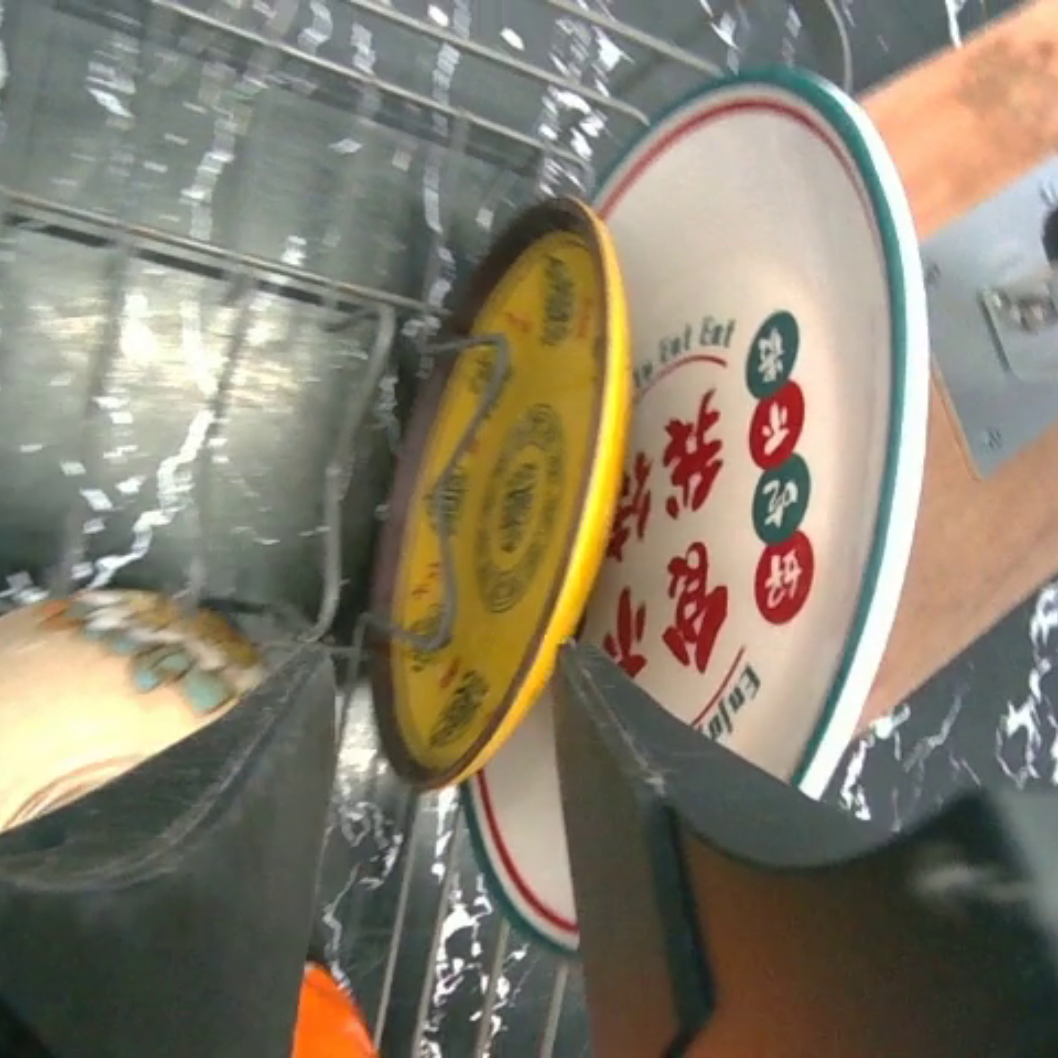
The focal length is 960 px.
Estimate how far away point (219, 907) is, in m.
0.07
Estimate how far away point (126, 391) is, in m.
0.29
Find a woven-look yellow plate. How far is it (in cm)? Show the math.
Location: (530, 483)
Edge pixels: (436, 785), (573, 201)
Apparent size = sqrt((573 - 436)**2 + (785 - 201)**2) = 600 px
Physical size ~ 15.3 cm
Distance from the camera = focal length * physical size / apparent size = 960 * 15.3 / 600 = 24.5 cm
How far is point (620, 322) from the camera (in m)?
0.21
